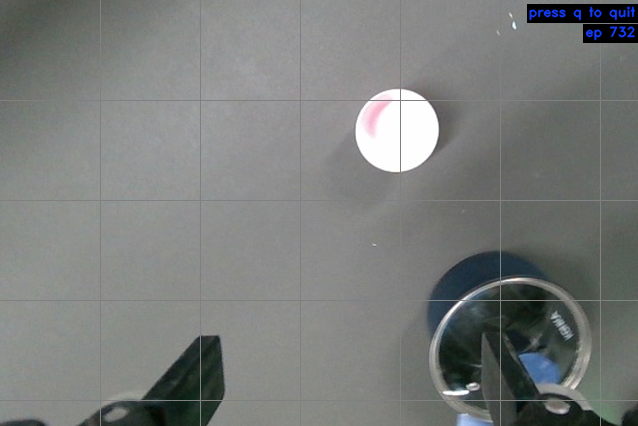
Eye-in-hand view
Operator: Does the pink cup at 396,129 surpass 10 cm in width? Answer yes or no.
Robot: no
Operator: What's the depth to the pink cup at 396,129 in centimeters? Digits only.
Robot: 43.0
